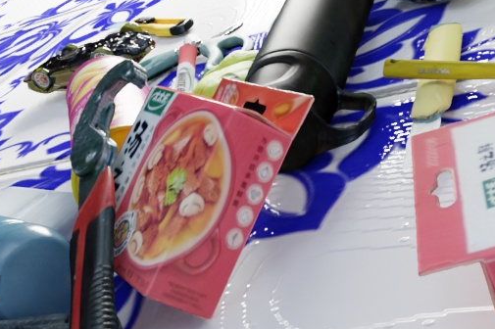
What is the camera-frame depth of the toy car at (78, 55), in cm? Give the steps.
Edges: (24, 82), (148, 35)
Physical size across the view ≈ 13.9 cm
Size in the image = sqrt((148 - 24)^2 + (82 - 35)^2) = 133 px
Focal length ≈ 900 px
Distance = focal length * physical size / size in the image = 900 * 13.9 / 133 = 94.1 cm
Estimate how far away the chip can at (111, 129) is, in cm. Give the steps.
Edges: (140, 65), (76, 200)
Physical size across the view ≈ 11.0 cm
Size in the image = sqrt((140 - 76)^2 + (200 - 65)^2) = 149 px
Distance = focal length * physical size / size in the image = 900 * 11.0 / 149 = 66.4 cm
